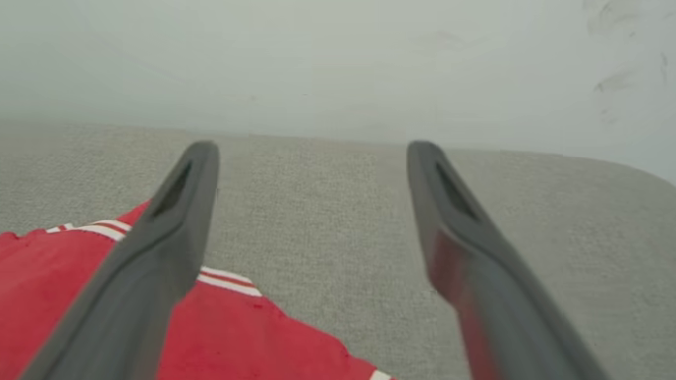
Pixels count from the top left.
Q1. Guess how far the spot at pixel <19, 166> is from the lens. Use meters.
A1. 0.373 m

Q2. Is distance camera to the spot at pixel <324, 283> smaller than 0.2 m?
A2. No

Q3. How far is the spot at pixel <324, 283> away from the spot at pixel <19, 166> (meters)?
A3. 0.274 m

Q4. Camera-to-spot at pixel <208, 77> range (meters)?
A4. 0.578 m

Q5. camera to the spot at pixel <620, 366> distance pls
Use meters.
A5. 0.266 m

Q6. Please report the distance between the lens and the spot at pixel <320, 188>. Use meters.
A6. 0.374 m

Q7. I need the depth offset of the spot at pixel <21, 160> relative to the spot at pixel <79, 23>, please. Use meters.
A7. -0.163 m

